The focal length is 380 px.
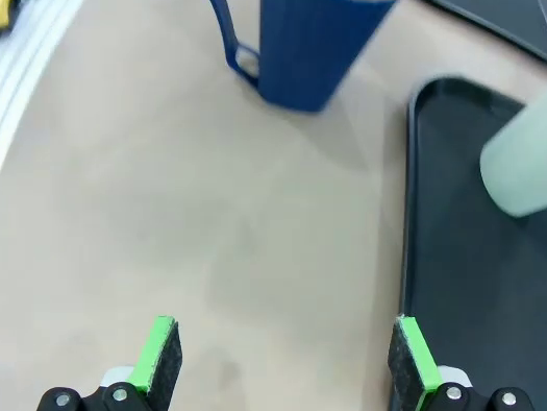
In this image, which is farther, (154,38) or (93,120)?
(154,38)

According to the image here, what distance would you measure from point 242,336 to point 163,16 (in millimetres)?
252

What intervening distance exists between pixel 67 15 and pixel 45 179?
36.1cm

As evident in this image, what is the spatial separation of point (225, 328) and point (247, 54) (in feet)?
0.639

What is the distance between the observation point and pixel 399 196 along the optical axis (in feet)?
0.839

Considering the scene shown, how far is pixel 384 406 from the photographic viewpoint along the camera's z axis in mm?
207

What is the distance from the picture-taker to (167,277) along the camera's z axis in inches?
8.47

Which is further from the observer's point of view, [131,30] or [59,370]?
[131,30]

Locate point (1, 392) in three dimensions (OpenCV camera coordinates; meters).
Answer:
(-0.175, 0.116, 0.173)

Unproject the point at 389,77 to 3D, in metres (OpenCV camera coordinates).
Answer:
(0.094, -0.106, 0.289)

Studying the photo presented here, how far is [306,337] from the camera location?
216 millimetres

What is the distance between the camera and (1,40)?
41.1 centimetres

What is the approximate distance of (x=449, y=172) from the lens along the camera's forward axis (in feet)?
0.873

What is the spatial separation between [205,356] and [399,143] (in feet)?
0.657

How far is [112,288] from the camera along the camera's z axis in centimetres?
20.8

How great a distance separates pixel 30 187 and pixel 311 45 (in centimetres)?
19.9

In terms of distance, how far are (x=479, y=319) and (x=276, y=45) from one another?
226mm

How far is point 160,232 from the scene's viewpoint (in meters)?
0.223

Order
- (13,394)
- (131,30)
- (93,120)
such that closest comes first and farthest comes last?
(13,394) < (93,120) < (131,30)

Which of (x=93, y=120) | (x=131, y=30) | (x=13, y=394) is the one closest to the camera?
(x=13, y=394)

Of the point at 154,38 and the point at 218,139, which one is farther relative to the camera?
the point at 154,38

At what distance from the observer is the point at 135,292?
0.210 meters

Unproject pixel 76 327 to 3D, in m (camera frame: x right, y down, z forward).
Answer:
(-0.119, 0.071, 0.197)
